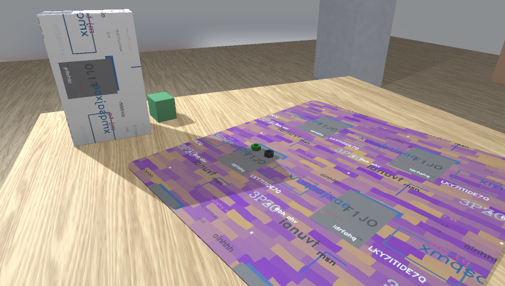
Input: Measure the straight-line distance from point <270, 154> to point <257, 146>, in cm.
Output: ~3.5 cm
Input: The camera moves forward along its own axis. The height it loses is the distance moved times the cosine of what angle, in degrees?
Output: ~64 degrees
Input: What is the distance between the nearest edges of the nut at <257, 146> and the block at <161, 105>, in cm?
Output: ~18.6 cm
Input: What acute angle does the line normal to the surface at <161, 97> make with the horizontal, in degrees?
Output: ~89 degrees
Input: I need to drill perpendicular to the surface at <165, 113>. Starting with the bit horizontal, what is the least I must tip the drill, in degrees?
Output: ~0 degrees
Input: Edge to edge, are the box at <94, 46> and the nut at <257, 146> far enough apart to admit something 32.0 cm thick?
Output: No
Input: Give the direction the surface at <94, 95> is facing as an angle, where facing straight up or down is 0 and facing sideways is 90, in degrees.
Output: ~90 degrees
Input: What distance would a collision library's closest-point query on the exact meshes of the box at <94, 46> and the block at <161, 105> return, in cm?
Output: ~1.4 cm
